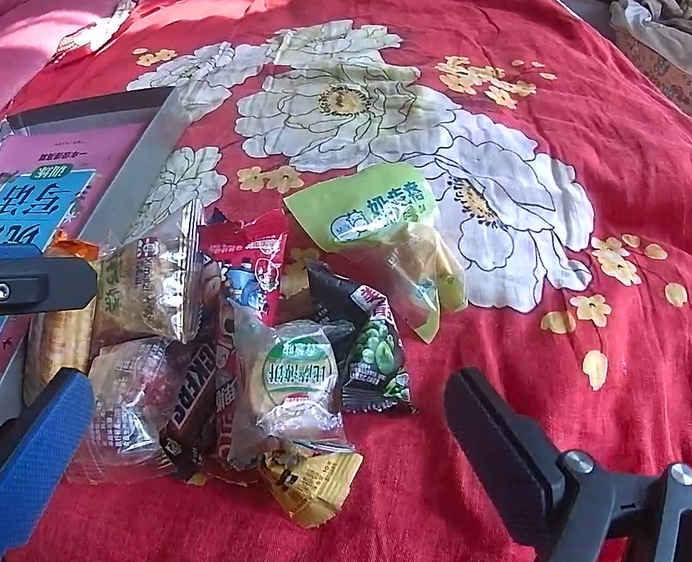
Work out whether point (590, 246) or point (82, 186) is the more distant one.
point (82, 186)
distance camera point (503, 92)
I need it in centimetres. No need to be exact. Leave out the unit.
31
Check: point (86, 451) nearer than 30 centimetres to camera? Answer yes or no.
yes
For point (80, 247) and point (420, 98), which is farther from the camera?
point (420, 98)
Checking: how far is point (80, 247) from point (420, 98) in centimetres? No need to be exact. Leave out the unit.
24
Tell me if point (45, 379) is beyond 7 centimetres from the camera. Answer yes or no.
yes
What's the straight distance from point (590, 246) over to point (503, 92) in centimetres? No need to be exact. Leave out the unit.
16
